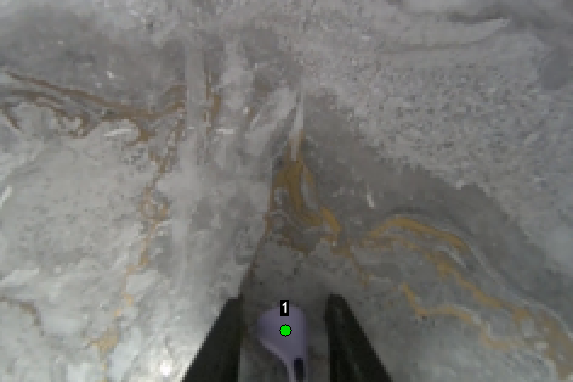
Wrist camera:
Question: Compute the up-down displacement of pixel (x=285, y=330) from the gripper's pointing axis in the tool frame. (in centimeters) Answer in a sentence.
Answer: Moving 0.6 centimetres down aligns it.

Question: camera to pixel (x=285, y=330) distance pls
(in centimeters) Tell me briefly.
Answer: Somewhere near 9.6 centimetres.

